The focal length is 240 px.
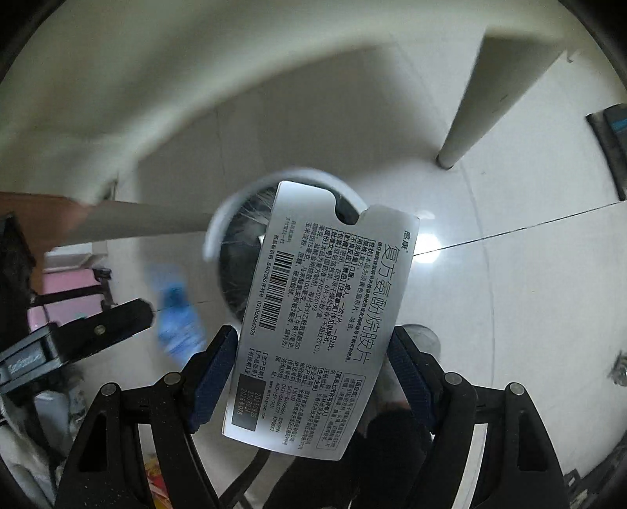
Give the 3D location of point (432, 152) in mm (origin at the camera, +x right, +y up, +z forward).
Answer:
(265, 252, 437)

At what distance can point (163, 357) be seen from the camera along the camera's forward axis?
2.366 feet

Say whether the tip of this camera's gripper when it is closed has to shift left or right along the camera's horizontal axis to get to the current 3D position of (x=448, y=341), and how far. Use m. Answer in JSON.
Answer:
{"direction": "right", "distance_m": 0.305}

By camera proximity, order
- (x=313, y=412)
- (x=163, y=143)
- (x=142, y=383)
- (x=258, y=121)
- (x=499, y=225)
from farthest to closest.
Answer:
(x=142, y=383)
(x=163, y=143)
(x=258, y=121)
(x=499, y=225)
(x=313, y=412)

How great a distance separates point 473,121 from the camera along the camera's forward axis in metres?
0.245

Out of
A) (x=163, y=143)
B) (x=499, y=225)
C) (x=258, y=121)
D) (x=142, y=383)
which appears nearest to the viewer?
(x=499, y=225)

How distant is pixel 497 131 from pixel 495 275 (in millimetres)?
351

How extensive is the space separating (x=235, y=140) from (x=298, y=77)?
0.242m

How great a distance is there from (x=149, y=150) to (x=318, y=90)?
25.66 inches

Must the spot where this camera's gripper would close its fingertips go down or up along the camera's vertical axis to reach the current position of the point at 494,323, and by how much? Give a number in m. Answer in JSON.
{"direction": "down", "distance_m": 0.091}

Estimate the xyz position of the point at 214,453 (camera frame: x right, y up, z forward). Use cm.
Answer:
(-38.6, -74.4, 70.1)

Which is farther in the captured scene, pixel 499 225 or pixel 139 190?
pixel 139 190

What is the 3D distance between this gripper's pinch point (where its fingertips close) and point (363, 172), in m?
0.443

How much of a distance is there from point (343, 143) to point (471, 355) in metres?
0.568

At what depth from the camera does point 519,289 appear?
1.319 ft

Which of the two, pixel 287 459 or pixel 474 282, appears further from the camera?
pixel 287 459

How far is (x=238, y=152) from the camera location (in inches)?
22.11

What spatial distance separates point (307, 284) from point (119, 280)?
3.460 feet

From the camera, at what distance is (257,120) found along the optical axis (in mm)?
539

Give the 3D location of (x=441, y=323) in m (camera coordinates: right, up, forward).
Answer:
(0.284, -0.122, 0.464)

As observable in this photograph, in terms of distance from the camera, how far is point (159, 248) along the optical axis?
68.3 centimetres

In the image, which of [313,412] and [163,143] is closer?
[313,412]

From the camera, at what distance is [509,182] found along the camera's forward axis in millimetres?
391

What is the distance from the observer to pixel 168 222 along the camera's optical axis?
0.405 meters

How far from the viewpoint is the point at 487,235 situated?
16.58 inches

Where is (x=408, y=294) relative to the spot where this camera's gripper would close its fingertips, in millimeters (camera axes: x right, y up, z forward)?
(205, -20, 351)

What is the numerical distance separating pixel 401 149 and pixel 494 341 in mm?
488
